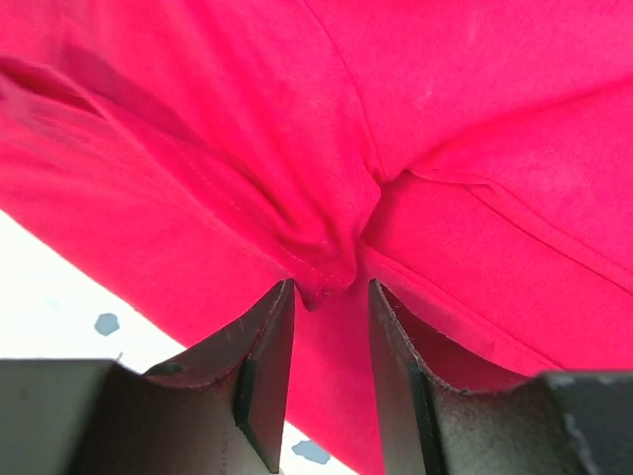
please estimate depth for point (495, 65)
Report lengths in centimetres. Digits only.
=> 14.3
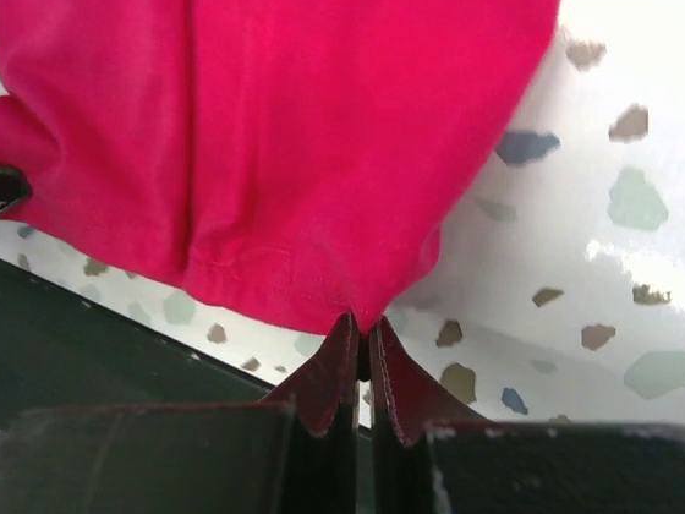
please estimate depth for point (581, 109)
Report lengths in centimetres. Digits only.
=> 13.8
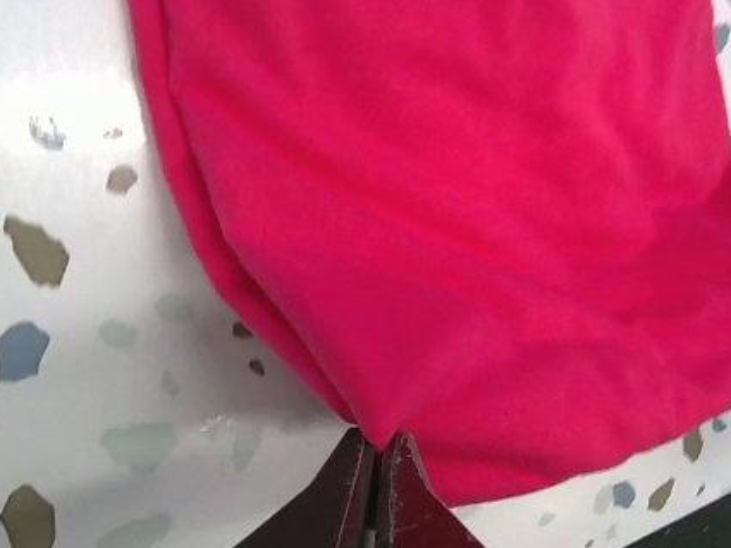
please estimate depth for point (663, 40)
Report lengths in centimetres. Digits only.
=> 26.6
